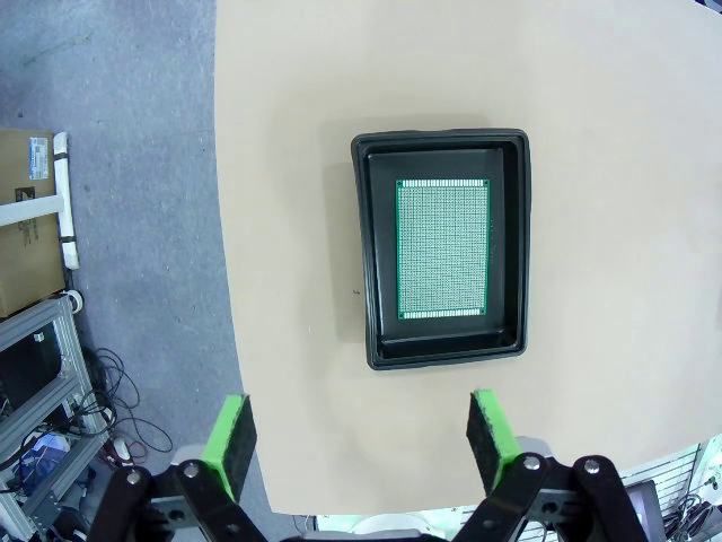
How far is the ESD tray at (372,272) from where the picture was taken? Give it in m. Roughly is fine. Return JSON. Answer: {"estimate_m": 0.31}
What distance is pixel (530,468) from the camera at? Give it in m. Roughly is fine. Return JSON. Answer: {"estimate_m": 0.09}
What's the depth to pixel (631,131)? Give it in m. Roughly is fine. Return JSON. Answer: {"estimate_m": 0.31}
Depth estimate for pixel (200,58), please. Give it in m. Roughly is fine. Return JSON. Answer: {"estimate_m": 1.07}
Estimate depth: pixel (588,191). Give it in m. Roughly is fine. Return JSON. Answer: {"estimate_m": 0.33}
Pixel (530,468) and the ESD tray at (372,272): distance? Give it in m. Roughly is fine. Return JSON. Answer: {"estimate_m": 0.23}
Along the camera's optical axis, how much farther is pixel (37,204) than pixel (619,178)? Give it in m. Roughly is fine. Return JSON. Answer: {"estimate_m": 0.68}
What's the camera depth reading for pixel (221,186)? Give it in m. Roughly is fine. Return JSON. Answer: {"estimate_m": 0.32}
